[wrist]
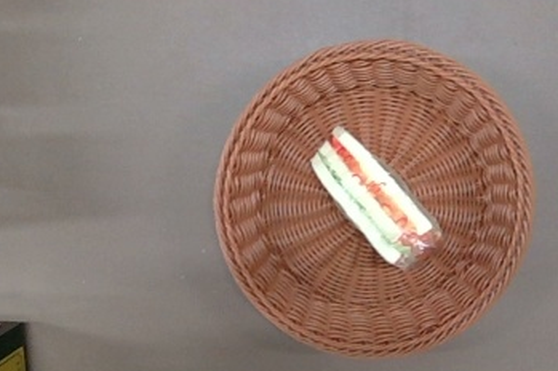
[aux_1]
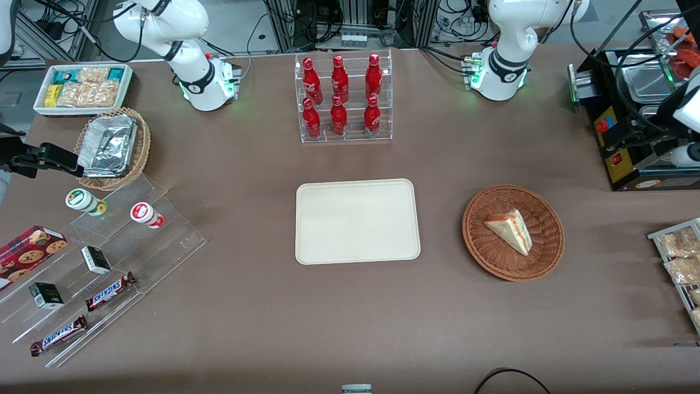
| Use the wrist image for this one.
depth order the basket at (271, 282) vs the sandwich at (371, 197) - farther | the basket |
